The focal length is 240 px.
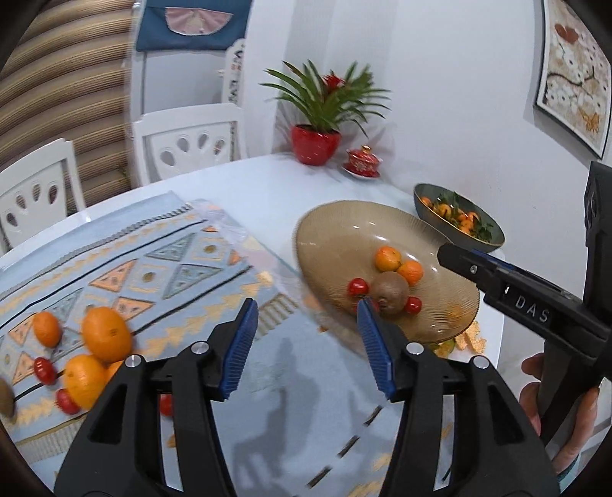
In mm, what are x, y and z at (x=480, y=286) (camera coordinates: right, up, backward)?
(109, -26, -116)

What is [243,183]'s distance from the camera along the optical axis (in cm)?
54.4

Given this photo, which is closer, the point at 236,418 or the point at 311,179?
the point at 236,418

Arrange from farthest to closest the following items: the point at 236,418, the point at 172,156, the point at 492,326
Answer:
the point at 172,156 > the point at 492,326 > the point at 236,418

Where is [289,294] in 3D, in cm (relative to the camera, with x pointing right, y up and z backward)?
(-2.0, -6.1, -28.6)

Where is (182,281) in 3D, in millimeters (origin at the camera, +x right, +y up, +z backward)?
(-157, -47, -269)

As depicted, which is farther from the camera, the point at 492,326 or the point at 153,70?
the point at 153,70

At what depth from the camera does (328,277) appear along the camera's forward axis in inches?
13.14

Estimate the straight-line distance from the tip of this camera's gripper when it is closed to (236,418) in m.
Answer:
0.138

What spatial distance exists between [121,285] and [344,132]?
775mm

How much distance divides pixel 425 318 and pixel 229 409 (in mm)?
271

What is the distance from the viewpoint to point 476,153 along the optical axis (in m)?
0.493

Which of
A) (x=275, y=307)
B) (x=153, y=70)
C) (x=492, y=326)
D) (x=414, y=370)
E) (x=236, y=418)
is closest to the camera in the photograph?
(x=414, y=370)

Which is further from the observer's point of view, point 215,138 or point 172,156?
point 215,138

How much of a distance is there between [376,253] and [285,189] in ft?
0.911

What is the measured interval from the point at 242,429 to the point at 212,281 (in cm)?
18.1

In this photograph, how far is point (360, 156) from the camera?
0.637m

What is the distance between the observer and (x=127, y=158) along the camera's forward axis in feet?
3.708

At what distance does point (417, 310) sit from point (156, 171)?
2.297 ft

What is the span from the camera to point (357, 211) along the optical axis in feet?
1.285

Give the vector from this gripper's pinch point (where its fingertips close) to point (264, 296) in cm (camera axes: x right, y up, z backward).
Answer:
(-4.9, -2.8, -14.7)

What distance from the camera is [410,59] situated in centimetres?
48.7

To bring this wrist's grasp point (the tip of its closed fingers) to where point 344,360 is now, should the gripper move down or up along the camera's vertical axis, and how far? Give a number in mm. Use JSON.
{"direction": "down", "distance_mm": 86}

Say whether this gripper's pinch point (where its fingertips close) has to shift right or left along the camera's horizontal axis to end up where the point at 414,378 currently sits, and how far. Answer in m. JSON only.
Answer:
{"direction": "right", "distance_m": 0.034}

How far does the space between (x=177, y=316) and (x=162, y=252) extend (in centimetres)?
11.4

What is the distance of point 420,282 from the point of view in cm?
35.0

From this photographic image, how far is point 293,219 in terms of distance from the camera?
44.9 cm
